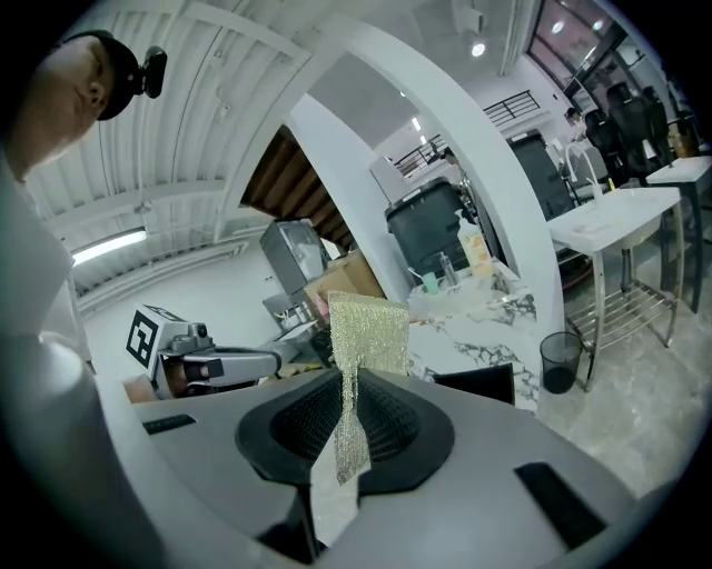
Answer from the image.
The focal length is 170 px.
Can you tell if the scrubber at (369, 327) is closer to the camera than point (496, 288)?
Yes.
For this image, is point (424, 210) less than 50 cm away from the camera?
No.
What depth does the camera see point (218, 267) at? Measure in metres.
2.738 m.
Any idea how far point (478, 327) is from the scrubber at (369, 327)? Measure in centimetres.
47.4 cm.
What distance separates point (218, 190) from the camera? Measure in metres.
1.551 m.
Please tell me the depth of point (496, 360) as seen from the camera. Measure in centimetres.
40.4 cm.
